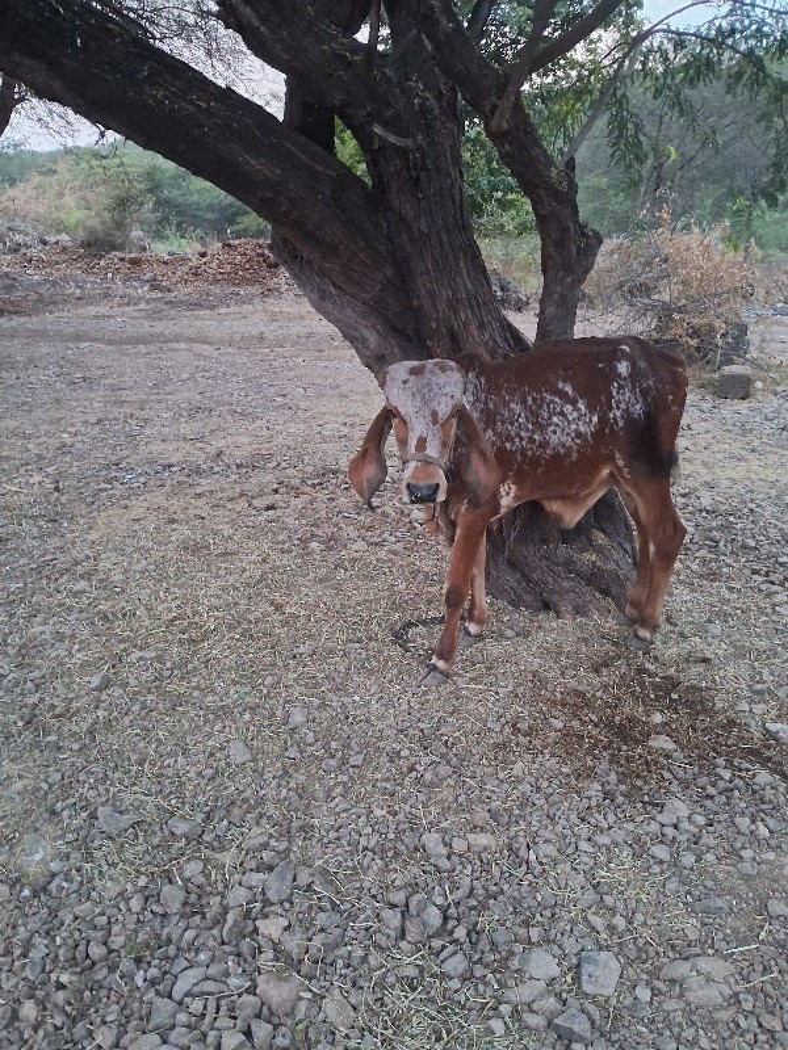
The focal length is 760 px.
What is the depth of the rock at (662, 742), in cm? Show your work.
Opposite edges: (647, 744), (676, 745)
Real span ≈ 13.7 cm
Span in pixels = sqrt((676 - 647)^2 + (745 - 744)^2) = 29 px
Distance from the camera = focal length * real span / span in pixels = 760 * 13.7 / 29 = 359.0 cm
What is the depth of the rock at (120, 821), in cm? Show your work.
Opposite edges: (96, 810), (137, 821)
Real span ≈ 17.8 cm
Span in pixels = sqrt((137 - 96)^2 + (821 - 810)^2) = 42 px
Distance from the camera = focal length * real span / span in pixels = 760 * 17.8 / 42 = 322.1 cm
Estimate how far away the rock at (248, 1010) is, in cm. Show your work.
Opposite edges: (244, 993), (244, 1031)
Real span ≈ 12.2 cm
Span in pixels = 1031 - 993 = 38 px
Distance from the camera = focal length * real span / span in pixels = 760 * 12.2 / 38 = 244.0 cm
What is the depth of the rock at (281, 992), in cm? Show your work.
Opposite edges: (256, 990), (302, 990)
Real span ≈ 15.3 cm
Span in pixels = 302 - 256 = 46 px
Distance from the camera = focal length * real span / span in pixels = 760 * 15.3 / 46 = 252.8 cm
